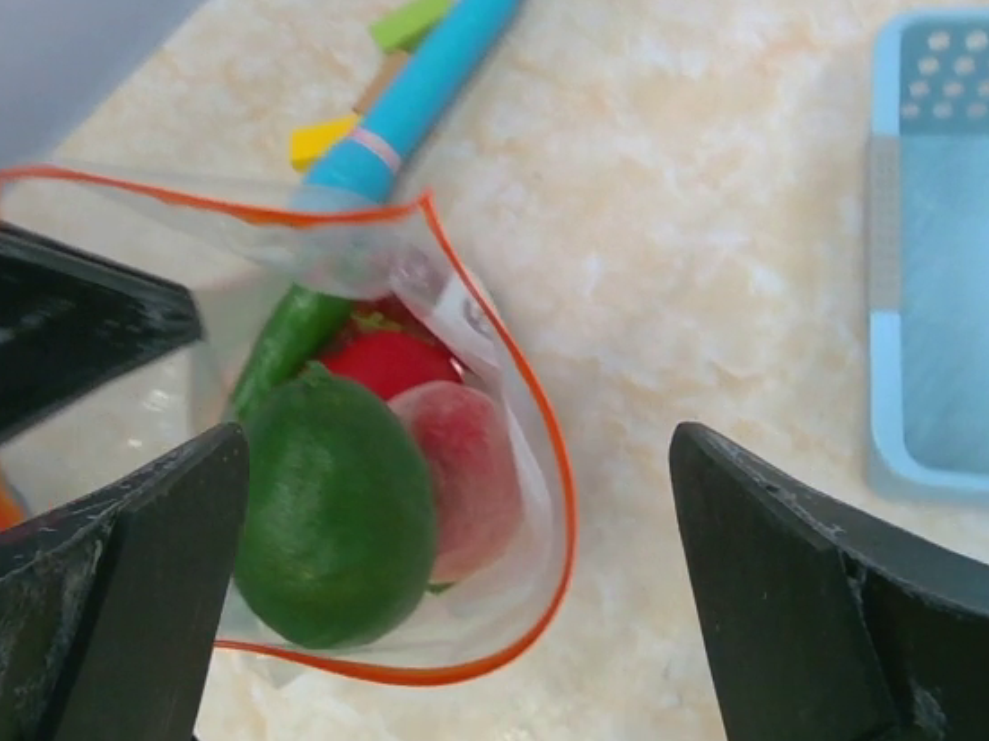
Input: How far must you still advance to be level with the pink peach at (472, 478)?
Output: about 53 mm
